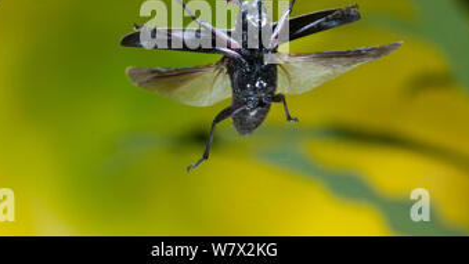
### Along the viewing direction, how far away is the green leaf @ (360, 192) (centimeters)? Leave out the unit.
21.7

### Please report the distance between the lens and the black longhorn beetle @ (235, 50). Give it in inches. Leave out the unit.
4.3

